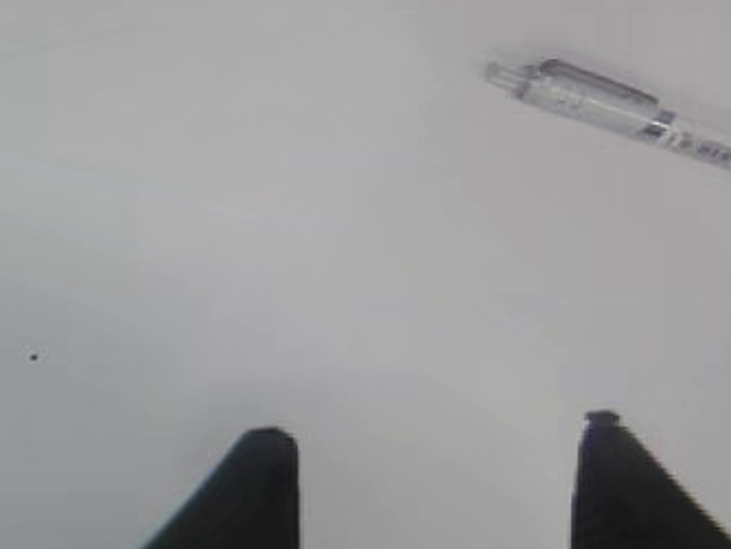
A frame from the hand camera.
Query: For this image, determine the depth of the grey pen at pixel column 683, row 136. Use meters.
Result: 0.340 m
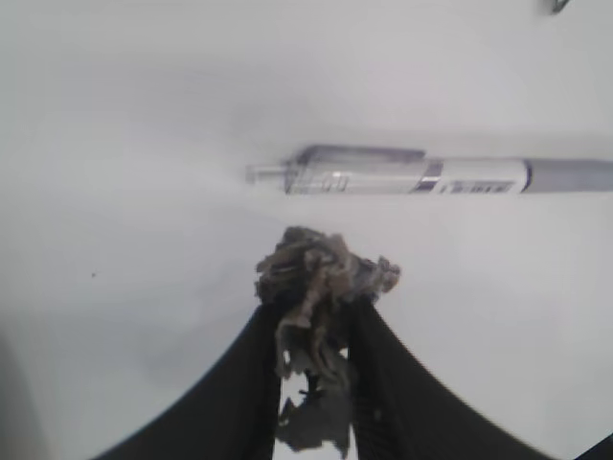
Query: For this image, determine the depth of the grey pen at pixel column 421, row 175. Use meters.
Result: 0.157 m
